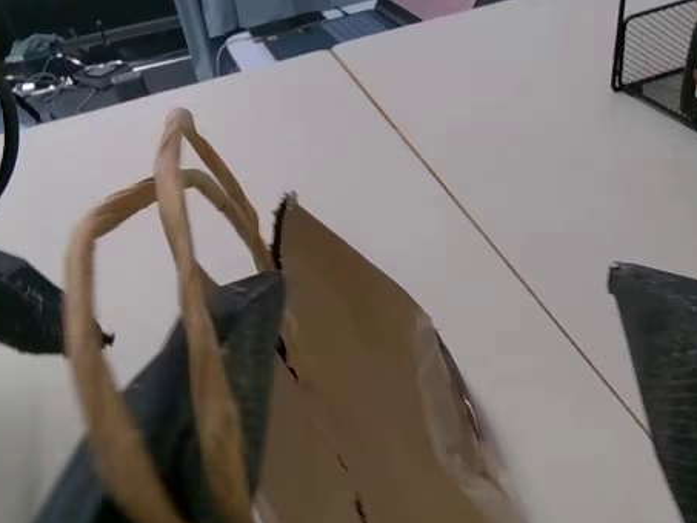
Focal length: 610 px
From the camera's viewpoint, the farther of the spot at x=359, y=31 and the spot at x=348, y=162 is the spot at x=359, y=31.
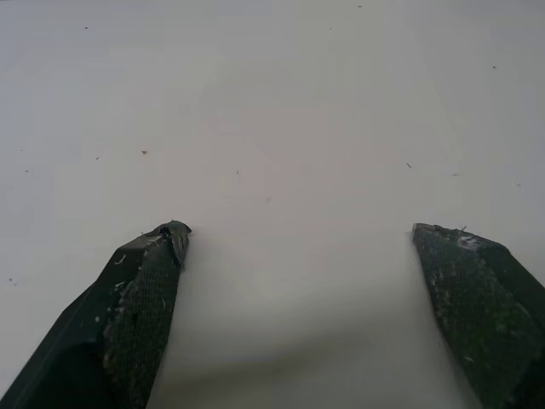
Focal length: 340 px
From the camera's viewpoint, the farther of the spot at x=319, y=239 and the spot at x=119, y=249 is the spot at x=319, y=239.
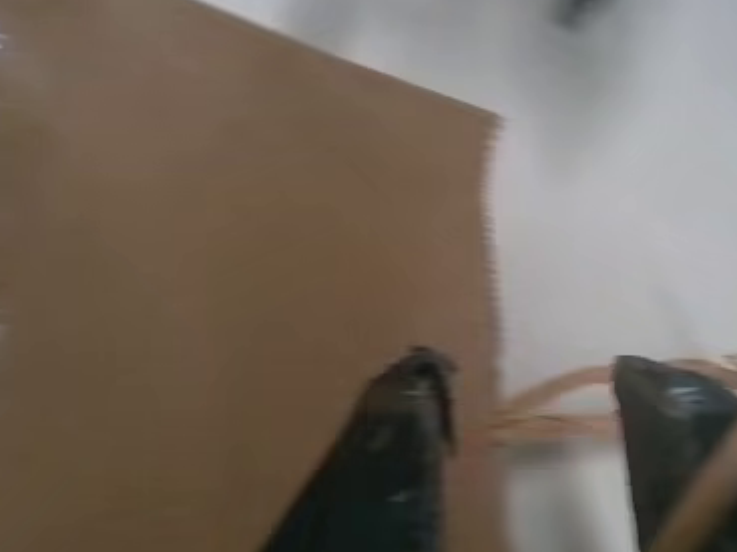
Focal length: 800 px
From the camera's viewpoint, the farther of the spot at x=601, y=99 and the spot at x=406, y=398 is the spot at x=601, y=99.
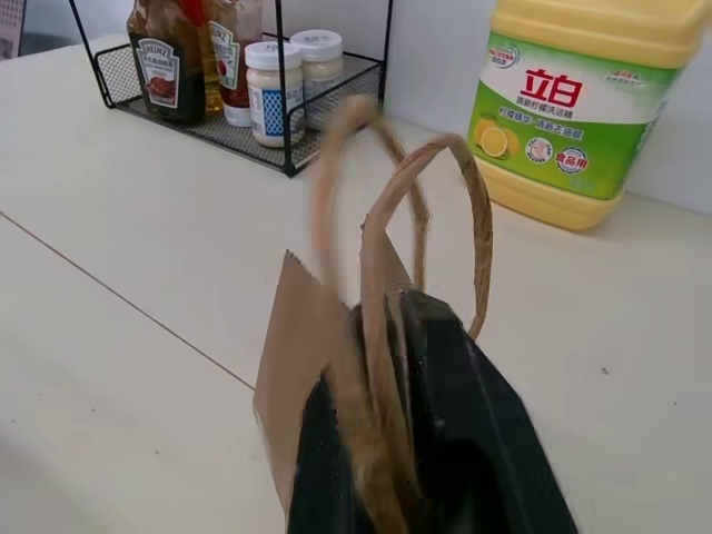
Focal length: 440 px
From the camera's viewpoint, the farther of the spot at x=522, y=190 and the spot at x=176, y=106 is the spot at x=176, y=106.
